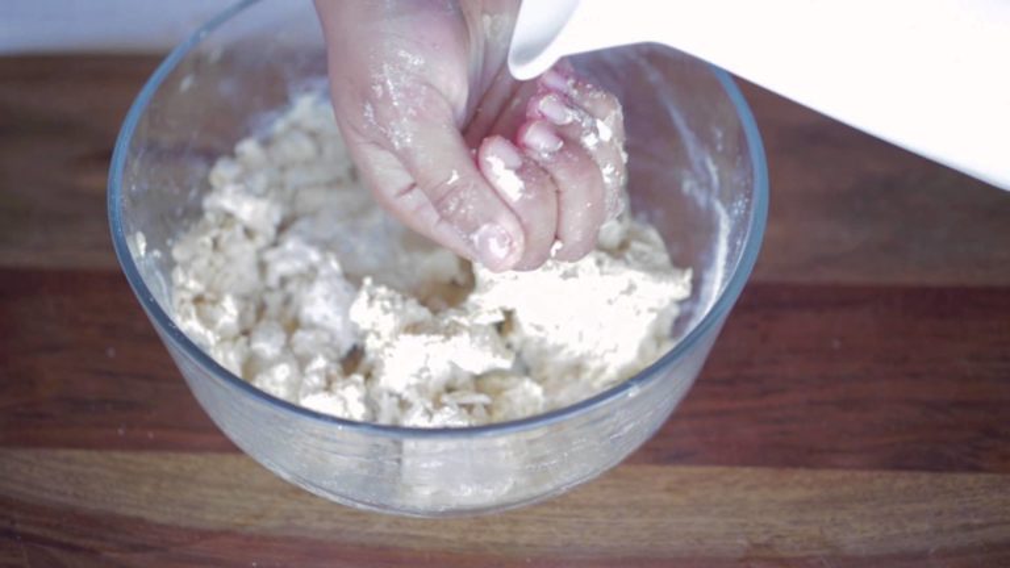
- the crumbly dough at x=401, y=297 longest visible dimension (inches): 6.3
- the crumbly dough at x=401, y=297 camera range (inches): 20.5
